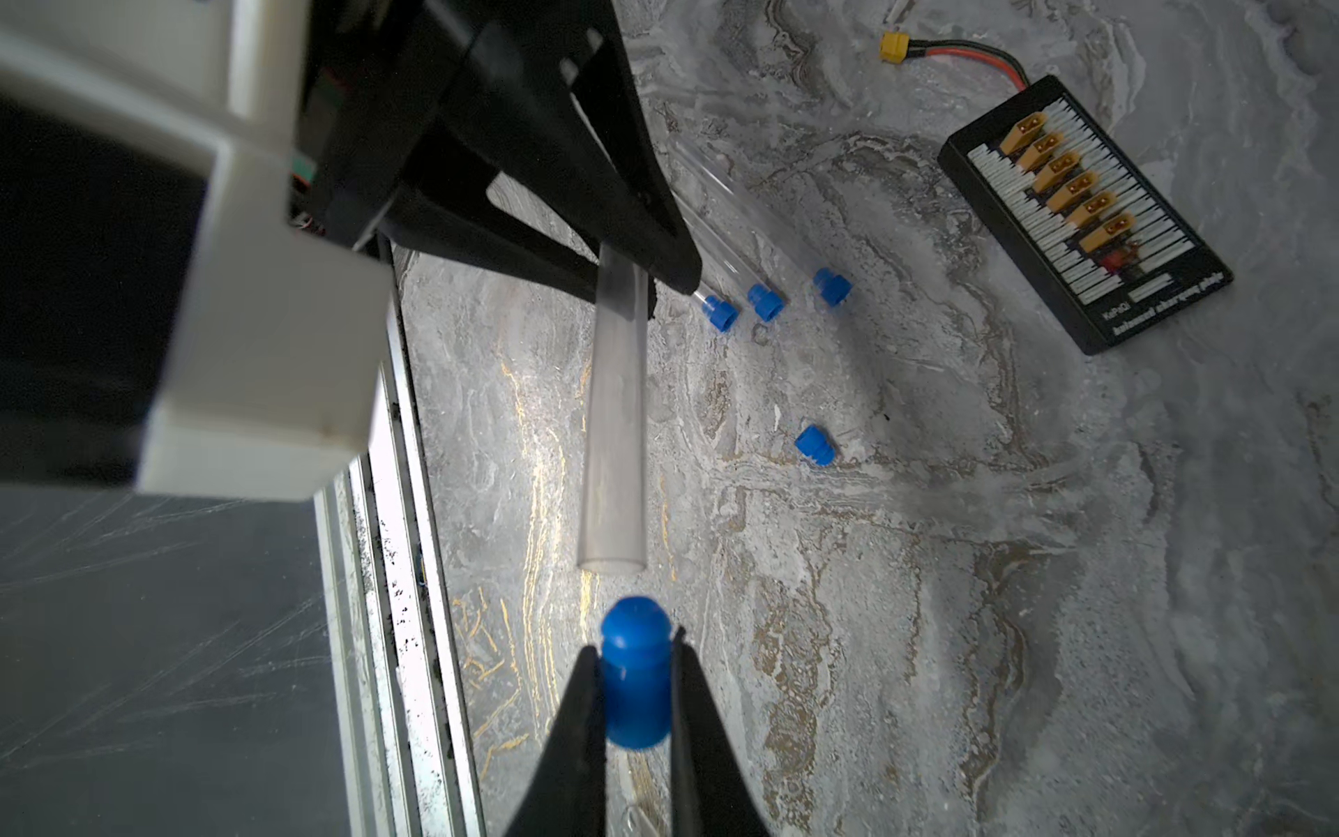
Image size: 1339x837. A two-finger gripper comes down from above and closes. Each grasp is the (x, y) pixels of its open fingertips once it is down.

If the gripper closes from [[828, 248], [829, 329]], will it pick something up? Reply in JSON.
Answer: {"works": true}

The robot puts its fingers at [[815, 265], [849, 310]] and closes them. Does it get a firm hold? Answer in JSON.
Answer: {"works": true}

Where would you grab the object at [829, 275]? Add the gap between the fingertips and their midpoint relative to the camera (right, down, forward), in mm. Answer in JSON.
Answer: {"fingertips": [[803, 306], [856, 272]], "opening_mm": 38, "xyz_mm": [114, -72, 296]}

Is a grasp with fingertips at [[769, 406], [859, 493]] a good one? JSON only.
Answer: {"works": true}

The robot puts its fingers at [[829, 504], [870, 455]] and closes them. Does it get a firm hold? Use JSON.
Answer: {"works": false, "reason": "misses"}

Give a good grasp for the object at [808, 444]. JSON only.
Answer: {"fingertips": [[794, 472], [833, 424]]}

